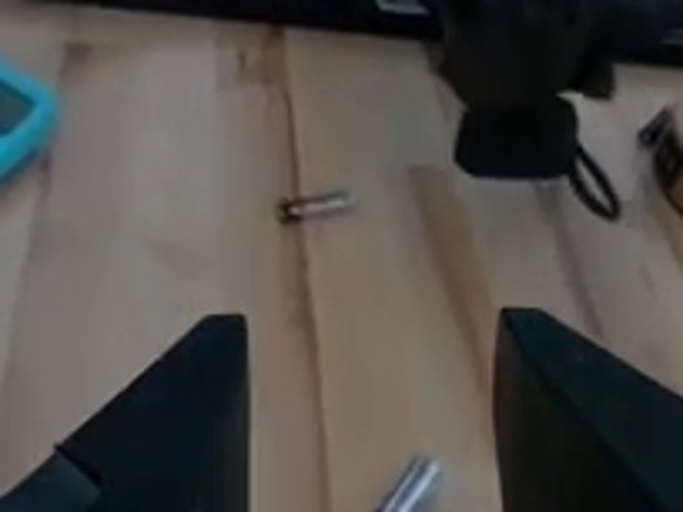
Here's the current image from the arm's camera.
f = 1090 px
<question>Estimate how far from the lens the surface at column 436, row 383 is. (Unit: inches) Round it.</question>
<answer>Around 20 inches.</answer>
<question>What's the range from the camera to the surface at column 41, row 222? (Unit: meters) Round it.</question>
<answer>Around 0.53 meters.</answer>
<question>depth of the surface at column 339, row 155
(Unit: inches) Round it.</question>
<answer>Around 24 inches.</answer>
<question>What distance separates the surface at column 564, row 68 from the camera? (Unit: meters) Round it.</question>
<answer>Around 0.48 meters.</answer>
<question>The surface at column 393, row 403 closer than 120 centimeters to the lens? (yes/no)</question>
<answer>Yes.</answer>
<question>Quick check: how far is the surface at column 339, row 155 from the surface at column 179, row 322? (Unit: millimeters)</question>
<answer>Around 162 millimeters.</answer>
